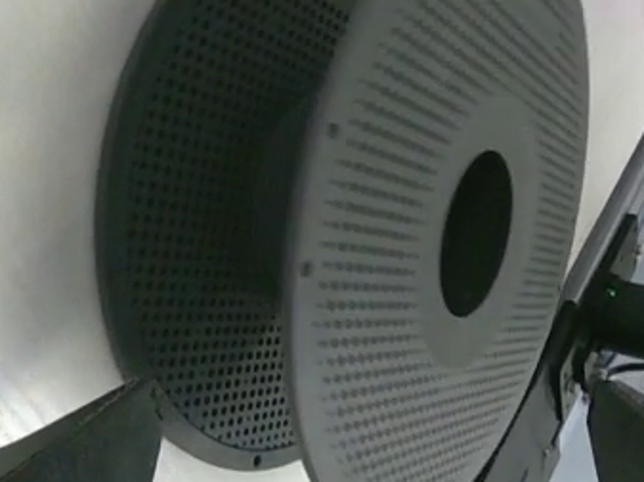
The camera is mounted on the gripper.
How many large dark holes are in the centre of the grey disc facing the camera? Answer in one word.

One

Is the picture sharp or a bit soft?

The picture is a bit soft, with fine details slightly blurred.

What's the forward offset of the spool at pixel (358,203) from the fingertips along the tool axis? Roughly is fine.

roughly 52 millimetres

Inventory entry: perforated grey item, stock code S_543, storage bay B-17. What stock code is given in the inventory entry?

The stock code given is S_543.

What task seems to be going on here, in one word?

Grasping

